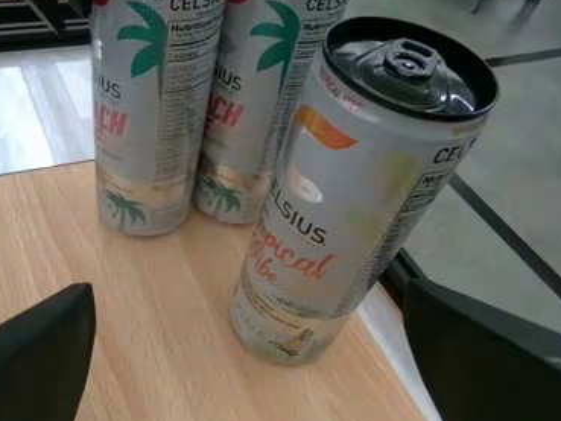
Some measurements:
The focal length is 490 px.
If I'm looking through this camera, how far away is the light-wood shelf at pixel (143, 367), in centimetres? A rough figure will do. Answer: 23
Is the point at (487, 44) in front of the point at (435, 392), as seen from the camera? Answer: No.
Tell me which of the point at (537, 47) and the point at (532, 151) sits nearer to the lens. Answer: point at (532, 151)
Which one's further back, the point at (365, 161) or the point at (548, 136)? Answer: point at (548, 136)
How far off is the point at (327, 160) from whoever took this picture, in centimetres? A rough figure will do. Answer: 16
